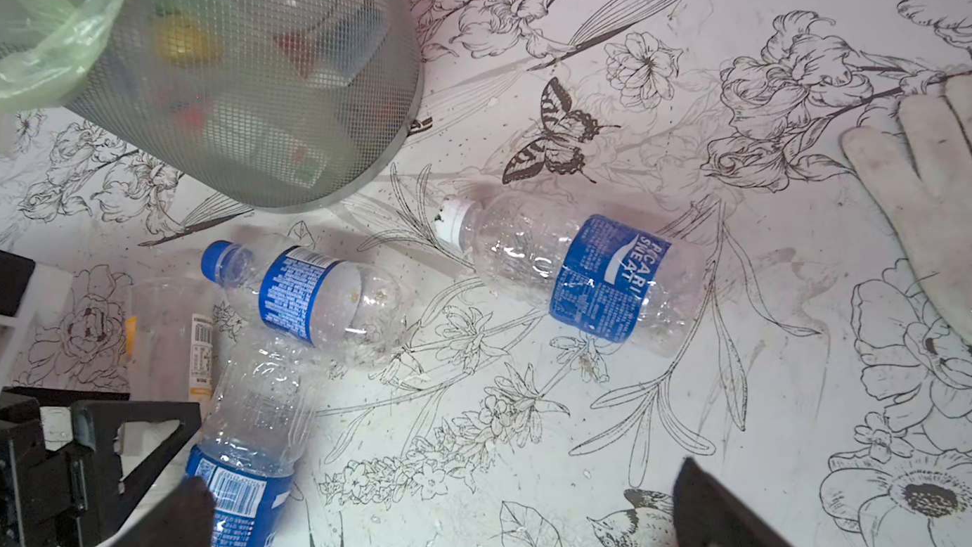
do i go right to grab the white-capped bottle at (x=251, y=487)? no
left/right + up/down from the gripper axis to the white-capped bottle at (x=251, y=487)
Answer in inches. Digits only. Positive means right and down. [-4.5, 6.3]
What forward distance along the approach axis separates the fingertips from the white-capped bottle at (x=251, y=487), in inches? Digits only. 4.9
